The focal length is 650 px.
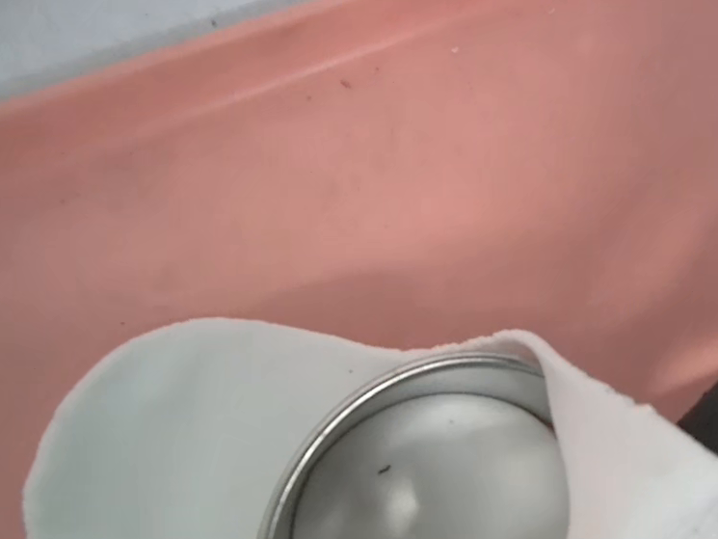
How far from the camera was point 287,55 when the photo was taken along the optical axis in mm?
163

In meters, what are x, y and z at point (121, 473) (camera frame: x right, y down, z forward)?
(-0.040, 0.035, 0.131)

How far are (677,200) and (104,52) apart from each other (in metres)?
0.134

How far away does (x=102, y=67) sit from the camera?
0.166 metres

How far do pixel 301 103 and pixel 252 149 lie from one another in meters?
0.015

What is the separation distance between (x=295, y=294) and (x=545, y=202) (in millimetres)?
61

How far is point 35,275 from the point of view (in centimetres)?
15.5

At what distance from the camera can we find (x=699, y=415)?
0.096m

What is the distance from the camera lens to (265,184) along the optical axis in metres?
0.158

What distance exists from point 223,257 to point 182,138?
26mm

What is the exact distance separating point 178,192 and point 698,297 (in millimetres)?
122

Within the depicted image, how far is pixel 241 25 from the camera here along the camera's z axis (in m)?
0.158

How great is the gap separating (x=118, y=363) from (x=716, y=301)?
0.131 metres

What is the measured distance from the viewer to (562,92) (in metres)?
0.162

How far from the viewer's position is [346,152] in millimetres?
160

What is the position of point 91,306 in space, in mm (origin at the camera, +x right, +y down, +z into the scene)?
(-50, 8, 153)

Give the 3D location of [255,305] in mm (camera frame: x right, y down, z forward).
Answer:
(-20, 8, 152)

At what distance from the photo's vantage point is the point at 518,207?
0.155 meters
